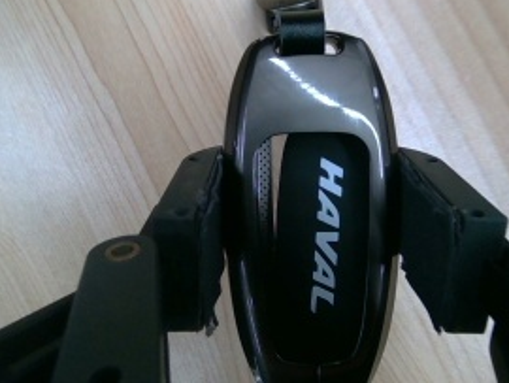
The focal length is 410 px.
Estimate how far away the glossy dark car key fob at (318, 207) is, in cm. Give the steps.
Real size ≈ 3.2 cm
Opposite edges: (226, 209), (385, 206)
Size in the image = √((385 − 226)² + (209 − 206)²) = 159 px
Distance = focal length × real size ÷ size in the image = 410 × 3.2 ÷ 159 = 8.3 cm
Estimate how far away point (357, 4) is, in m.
0.154
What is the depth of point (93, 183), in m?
0.157
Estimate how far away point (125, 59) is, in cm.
15.7
